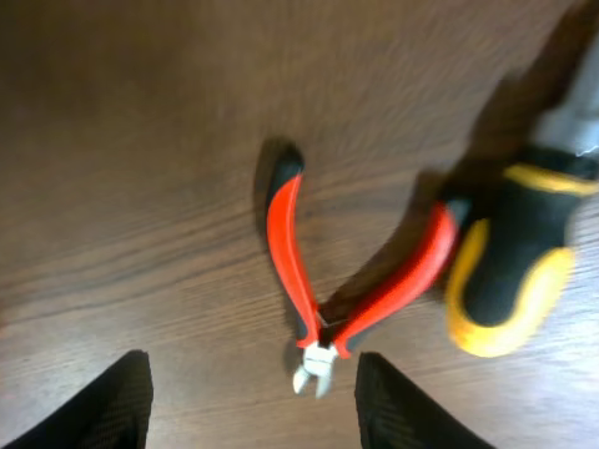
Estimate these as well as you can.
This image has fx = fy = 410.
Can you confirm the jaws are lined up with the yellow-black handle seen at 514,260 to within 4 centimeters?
No
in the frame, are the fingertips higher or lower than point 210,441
Higher
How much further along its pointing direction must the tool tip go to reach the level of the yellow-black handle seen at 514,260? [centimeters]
3.9 centimeters
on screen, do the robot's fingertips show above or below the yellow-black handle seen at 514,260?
Below
